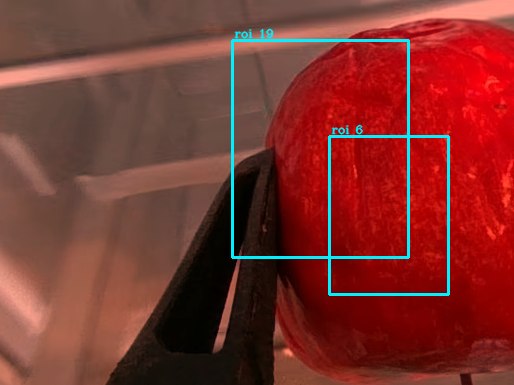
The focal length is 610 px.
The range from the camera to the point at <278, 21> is 25 cm.
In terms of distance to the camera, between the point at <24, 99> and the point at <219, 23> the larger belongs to the point at <24, 99>.
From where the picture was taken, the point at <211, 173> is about 35 cm away.
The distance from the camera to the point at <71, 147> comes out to 34 cm.
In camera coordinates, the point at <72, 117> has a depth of 32 cm.
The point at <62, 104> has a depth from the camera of 31 cm.
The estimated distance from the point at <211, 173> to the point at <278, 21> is 12 cm.
